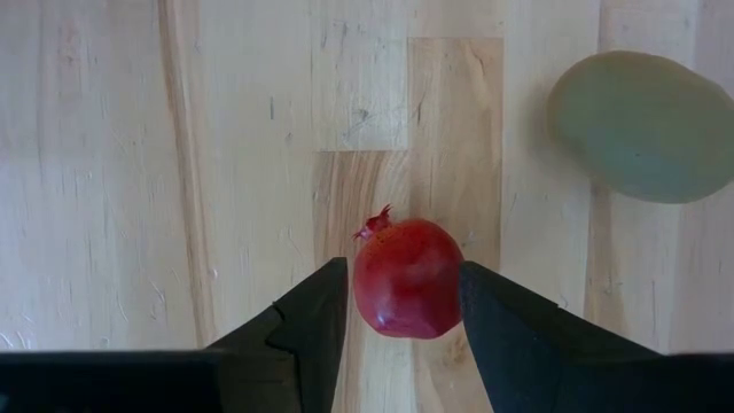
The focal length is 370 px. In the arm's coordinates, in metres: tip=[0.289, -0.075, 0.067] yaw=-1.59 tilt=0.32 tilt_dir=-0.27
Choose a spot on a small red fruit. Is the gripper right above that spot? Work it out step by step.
Small red fruit: at (406, 278)
Spot straight below the gripper: (393, 261)
Error right in the picture: about 0.004 m
Error up in the picture: about -0.006 m
Picture right, in the arm's axes = (cos(yaw), sin(yaw)) = (cos(-1.59), sin(-1.59)) = (-0.019, -1.000)
Picture up, in the arm's axes = (-sin(yaw), cos(yaw)) = (1.000, -0.019)
Move = error right * picture right + error up * picture up = 0.004 * (-0.019, -1.000) + (-0.006) * (1.000, -0.019) = (-0.006, -0.004) m
Target = tip + move = (0.289, -0.075) + (-0.006, -0.004) = (0.283, -0.079) m
Length of the move = sqrt((-0.006)^2 + (-0.004)^2) = 0.007 m
Lined up (within 0.02 m)? 0.007 < 0.02, so yes
